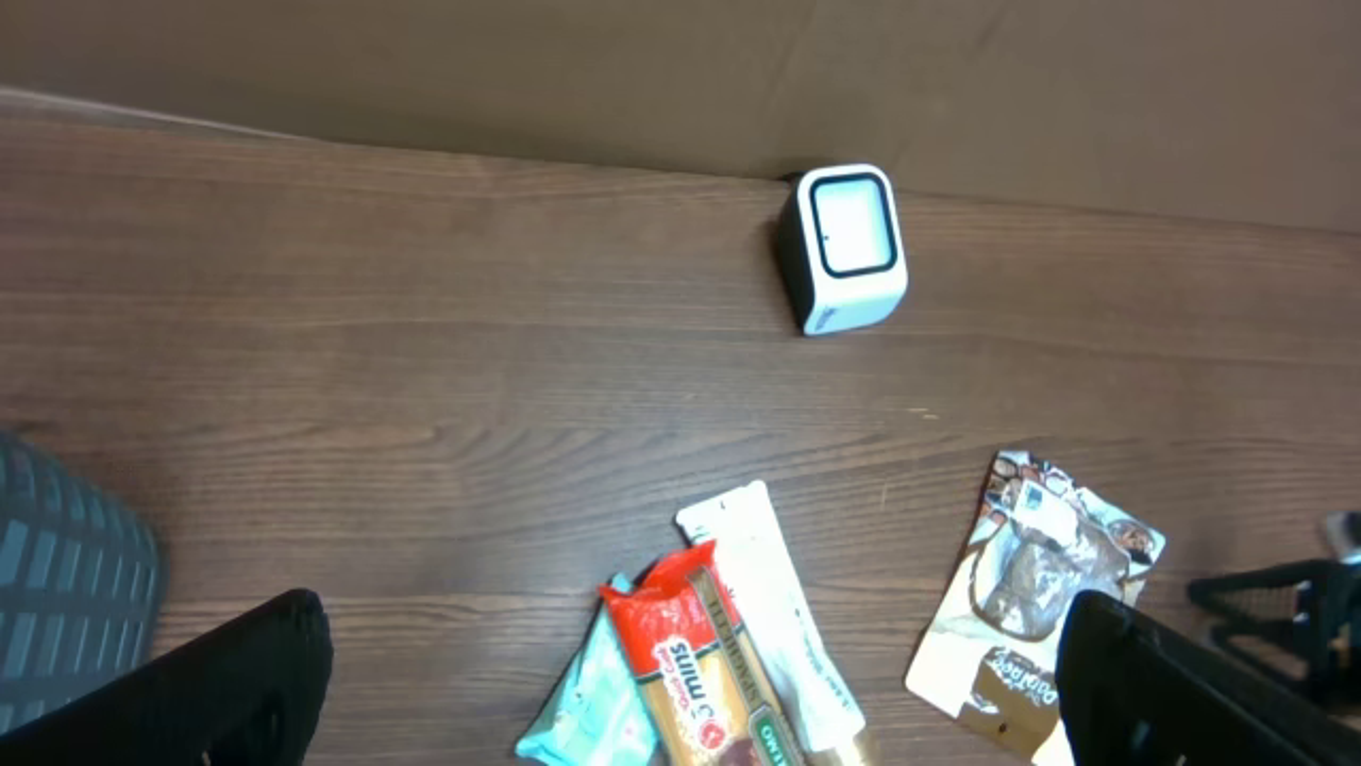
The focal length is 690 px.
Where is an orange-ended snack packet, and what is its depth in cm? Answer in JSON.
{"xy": [707, 690], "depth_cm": 45.2}
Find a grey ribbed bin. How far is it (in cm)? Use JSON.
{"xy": [81, 577], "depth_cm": 35.6}
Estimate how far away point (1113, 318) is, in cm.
70.0
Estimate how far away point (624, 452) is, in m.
0.55
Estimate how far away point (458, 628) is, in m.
0.48
